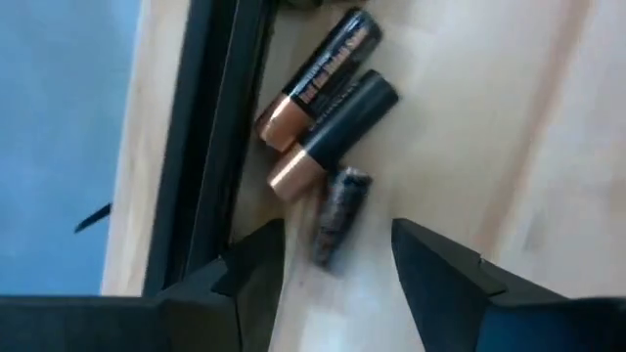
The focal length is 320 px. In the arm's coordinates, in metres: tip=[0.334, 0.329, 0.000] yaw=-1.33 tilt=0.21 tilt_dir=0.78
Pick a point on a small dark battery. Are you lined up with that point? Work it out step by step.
Small dark battery: pixel (335, 211)
Spot straight below the gripper: (344, 234)
Offset right in the picture: about -0.003 m
Offset up in the picture: about 0.009 m
Picture right, in the arm's axes = (cos(yaw), sin(yaw)) = (cos(-1.33), sin(-1.33)) = (0.238, -0.971)
Picture up, in the arm's axes = (-sin(yaw), cos(yaw)) = (0.971, 0.238)
Move = offset right * picture right + offset up * picture up = -0.003 * (0.238, -0.971) + 0.009 * (0.971, 0.238) = (0.008, 0.005) m
New position = tip + move = (0.334, 0.329) + (0.008, 0.005) = (0.342, 0.334) m
Distance to move = sqrt(0.008^2 + 0.005^2) = 0.009 m
Lined up (within 0.02 m)? 0.009 < 0.02, so yes
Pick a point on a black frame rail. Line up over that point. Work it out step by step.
Black frame rail: pixel (216, 127)
Spot straight below the gripper: (344, 234)
Offset right in the picture: about -0.038 m
Offset up in the picture: about 0.036 m
Picture right, in the arm's axes = (cos(yaw), sin(yaw)) = (cos(-1.33), sin(-1.33)) = (0.238, -0.971)
Picture up, in the arm's axes = (-sin(yaw), cos(yaw)) = (0.971, 0.238)
Move = offset right * picture right + offset up * picture up = -0.038 * (0.238, -0.971) + 0.036 * (0.971, 0.238) = (0.026, 0.045) m
New position = tip + move = (0.334, 0.329) + (0.026, 0.045) = (0.360, 0.374) m
Distance to move = sqrt(0.026^2 + 0.045^2) = 0.052 m
Lined up already (within 0.02 m)? 0.052 >= 0.02, so no
